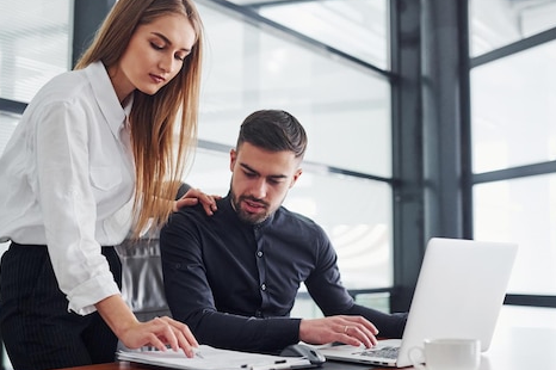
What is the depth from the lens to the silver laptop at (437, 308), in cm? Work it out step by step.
Edge pixels: (317, 347), (488, 347)
Actual size parallel to the image plane ≈ 34.3 cm
Size in pixels = 488 − 317 = 171 px
Focal length ≈ 660 px
Depth = focal length × actual size / size in pixels = 660 × 34.3 / 171 = 132.4 cm
